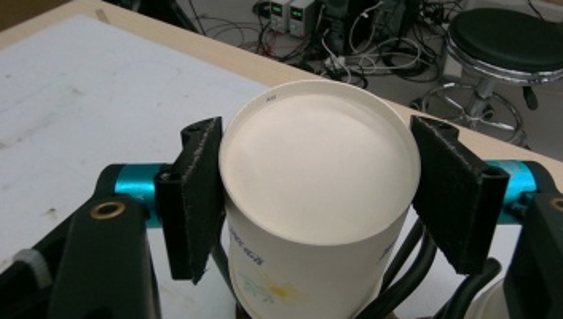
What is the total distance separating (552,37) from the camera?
0.89 metres

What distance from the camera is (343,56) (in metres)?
1.61

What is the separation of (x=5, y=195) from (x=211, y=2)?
79.78 inches

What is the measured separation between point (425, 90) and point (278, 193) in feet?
5.07

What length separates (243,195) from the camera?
3.41 inches

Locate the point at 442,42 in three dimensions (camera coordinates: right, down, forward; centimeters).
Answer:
(80.1, -58.2, 170.2)

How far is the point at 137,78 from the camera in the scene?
43.4 cm

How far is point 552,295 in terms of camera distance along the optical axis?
2.22 inches

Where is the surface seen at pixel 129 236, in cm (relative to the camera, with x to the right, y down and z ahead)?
(-2.7, 1.4, 6.2)

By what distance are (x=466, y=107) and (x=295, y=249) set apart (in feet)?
4.43

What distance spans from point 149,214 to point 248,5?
2181 mm

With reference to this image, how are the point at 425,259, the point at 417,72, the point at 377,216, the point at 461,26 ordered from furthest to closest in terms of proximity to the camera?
the point at 417,72 > the point at 461,26 > the point at 425,259 > the point at 377,216

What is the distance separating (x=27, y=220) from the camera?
300mm

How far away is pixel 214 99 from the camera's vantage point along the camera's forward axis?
1.327 feet

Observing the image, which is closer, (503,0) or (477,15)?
(477,15)

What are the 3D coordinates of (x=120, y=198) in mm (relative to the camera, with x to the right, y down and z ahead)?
(-33, 8, 72)

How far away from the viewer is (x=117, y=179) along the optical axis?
81mm

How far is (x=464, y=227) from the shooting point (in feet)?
0.25

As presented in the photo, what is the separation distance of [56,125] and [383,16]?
157.7cm

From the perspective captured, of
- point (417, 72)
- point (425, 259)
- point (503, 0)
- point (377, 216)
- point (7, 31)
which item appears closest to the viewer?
point (377, 216)

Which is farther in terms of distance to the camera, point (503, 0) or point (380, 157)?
point (503, 0)

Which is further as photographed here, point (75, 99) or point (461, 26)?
point (461, 26)

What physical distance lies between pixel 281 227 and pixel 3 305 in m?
0.05
